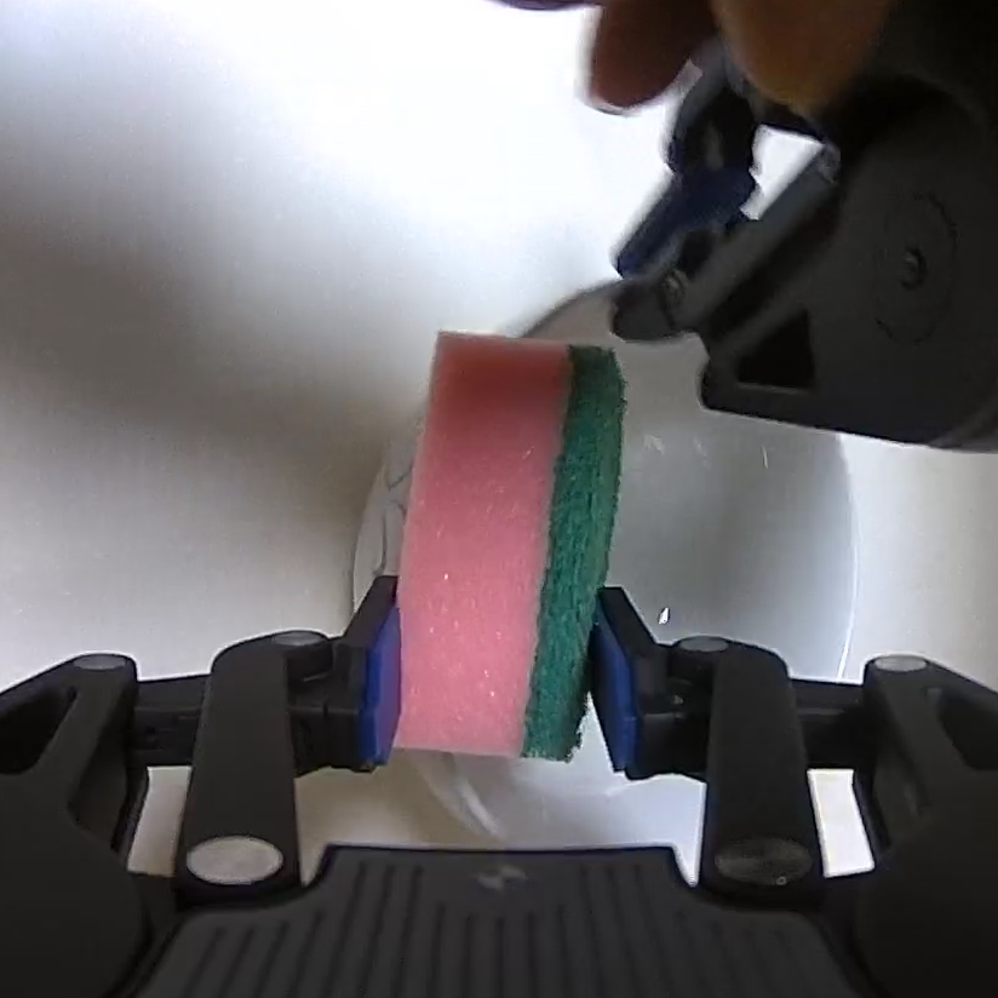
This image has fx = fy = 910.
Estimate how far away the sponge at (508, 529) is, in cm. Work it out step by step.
Actual size ≈ 6.0 cm
Opposite edges: (482, 754), (531, 340)
Size in pixels = √((531 − 482)² + (754 − 340)²) = 417 px
Depth = focal length × actual size / size in pixels = 910 × 6.0 / 417 = 13.1 cm
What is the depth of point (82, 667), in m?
0.08
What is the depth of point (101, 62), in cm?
16.0
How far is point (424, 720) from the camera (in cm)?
12.0
